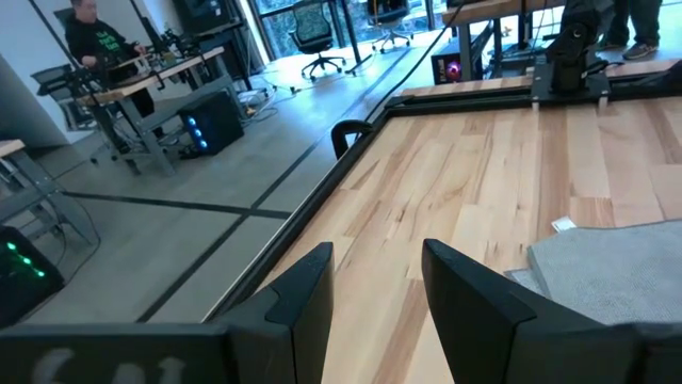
(1) Along the viewing direction, how far away is the spot at pixel (634, 98)?
Solution: roughly 2.0 ft
(2) Going by depth from the camera, is the spot at pixel (656, 212) the nearer one relative to the spot at pixel (438, 77)?
Solution: yep
(3) Between the spot at pixel (283, 166) and the spot at pixel (0, 265), what's closest to the camera?
Solution: the spot at pixel (0, 265)
(4) Figure out whether the spot at pixel (499, 112) or the spot at pixel (281, 213) is nearer the camera.
Solution: the spot at pixel (499, 112)
